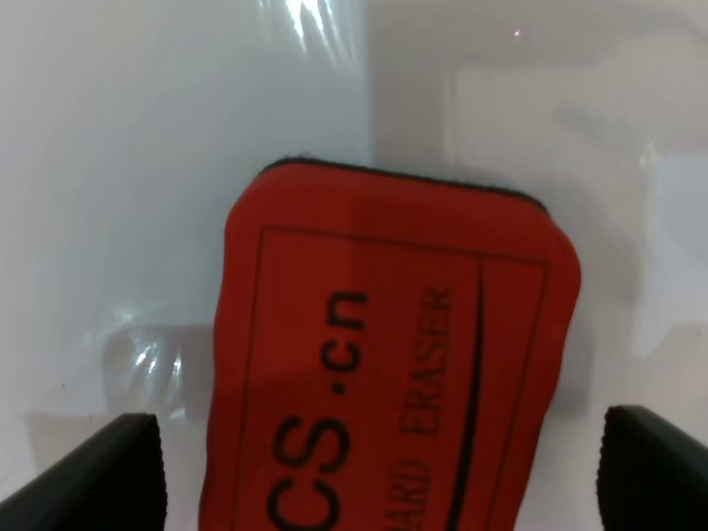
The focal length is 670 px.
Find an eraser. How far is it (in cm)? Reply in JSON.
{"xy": [387, 366], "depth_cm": 11.2}
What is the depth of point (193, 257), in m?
0.12
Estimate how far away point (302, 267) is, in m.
0.11
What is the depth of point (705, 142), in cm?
11.9
